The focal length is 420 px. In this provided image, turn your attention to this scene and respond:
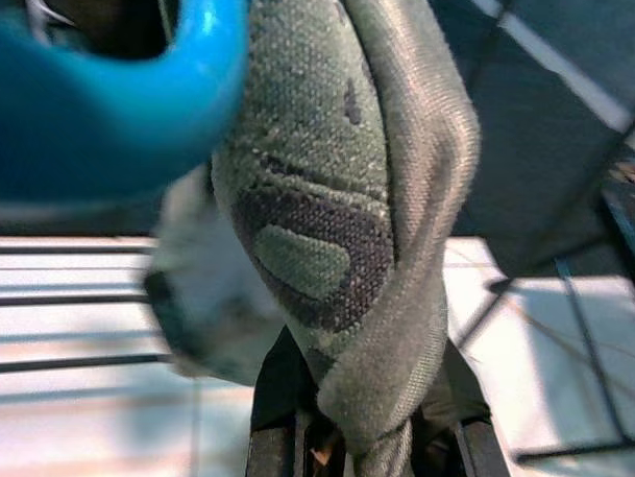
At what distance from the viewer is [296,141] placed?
0.188ft

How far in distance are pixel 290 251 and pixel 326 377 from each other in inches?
0.75

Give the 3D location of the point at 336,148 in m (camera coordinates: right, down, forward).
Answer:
(0.003, -0.012, 0.056)

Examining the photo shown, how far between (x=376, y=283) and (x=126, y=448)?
2.360 feet

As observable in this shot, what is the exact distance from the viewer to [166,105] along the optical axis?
6.9 cm

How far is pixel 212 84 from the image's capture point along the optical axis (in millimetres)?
66

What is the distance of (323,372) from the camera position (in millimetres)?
61

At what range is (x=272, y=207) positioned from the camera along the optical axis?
6.0 cm

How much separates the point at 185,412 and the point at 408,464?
2.291ft

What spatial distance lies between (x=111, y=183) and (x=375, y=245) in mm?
48

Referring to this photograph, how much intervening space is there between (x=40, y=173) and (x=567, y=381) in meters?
0.977

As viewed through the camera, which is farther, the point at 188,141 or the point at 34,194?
the point at 34,194

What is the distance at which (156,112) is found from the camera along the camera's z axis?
0.228 feet

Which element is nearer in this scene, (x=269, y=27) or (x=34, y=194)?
(x=269, y=27)

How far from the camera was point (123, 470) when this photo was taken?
61.7 cm

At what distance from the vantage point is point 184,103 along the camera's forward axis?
67 millimetres

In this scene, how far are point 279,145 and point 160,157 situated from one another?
0.019m

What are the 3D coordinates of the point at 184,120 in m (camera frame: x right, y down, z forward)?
(-0.020, -0.018, 0.064)

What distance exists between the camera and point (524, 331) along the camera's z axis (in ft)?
2.909

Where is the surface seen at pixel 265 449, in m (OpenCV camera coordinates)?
(-0.008, 0.032, 0.063)
